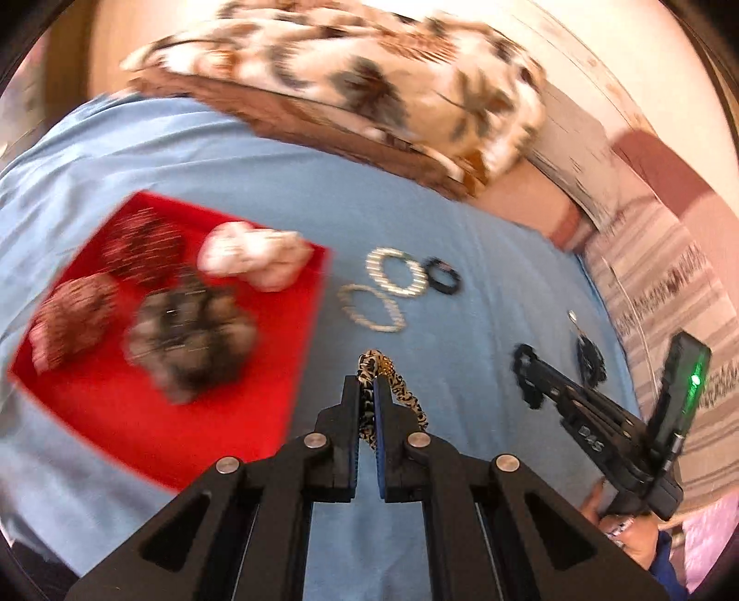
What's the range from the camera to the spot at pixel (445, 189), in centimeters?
About 51.2 centimeters.
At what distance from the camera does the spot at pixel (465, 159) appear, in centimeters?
It's roughly 48.4 centimeters from the lens.
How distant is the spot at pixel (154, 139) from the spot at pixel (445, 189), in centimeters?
I'd say 54.1 centimeters.
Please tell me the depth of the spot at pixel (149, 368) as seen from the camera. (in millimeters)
149 millimeters or so.
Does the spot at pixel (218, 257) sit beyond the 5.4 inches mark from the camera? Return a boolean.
True
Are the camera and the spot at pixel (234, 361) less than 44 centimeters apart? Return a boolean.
True
